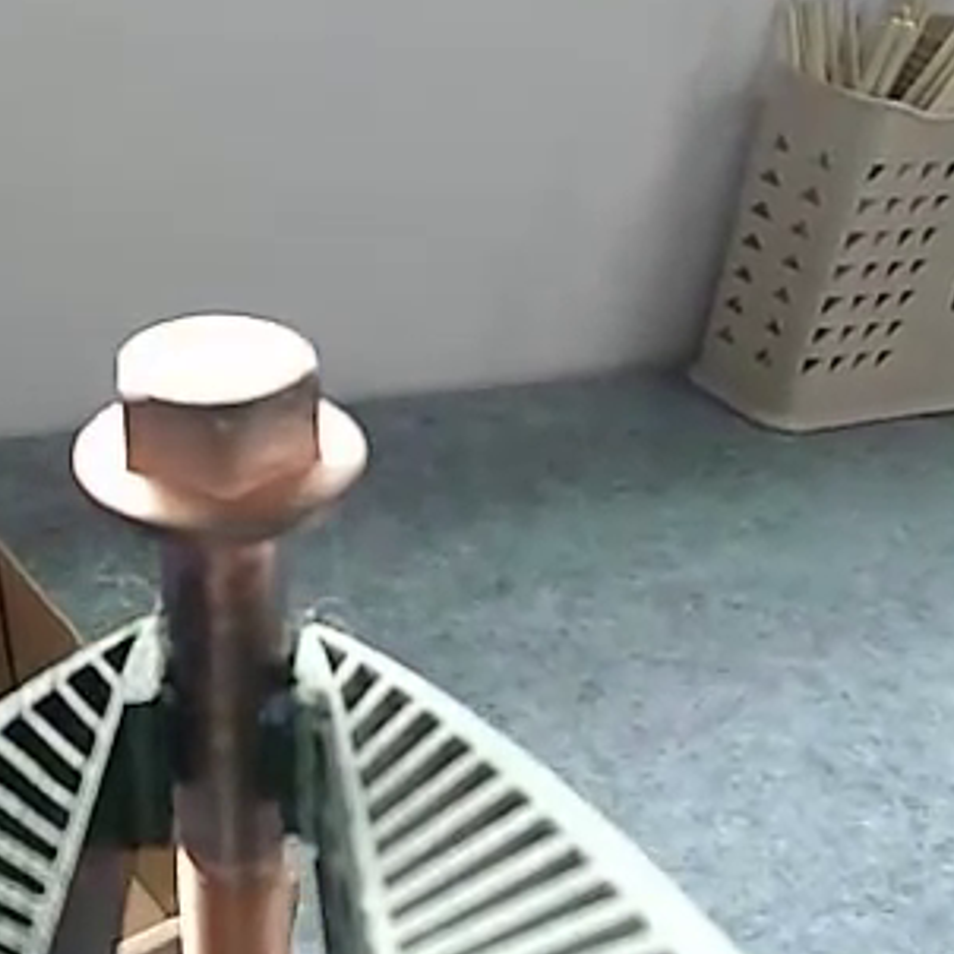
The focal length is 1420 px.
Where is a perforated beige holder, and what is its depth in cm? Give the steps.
Pixel: (889, 216)
Edges: (836, 423), (919, 112)
Span in pixels = sqrt((919 - 836)^2 + (423 - 112)^2) = 322 px
Real span ≈ 15.2 cm
Depth = focal length * real span / span in pixels = 1420 * 15.2 / 322 = 67.0 cm
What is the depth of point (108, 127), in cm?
52.5
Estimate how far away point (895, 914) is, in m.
0.399
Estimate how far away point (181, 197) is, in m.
0.552
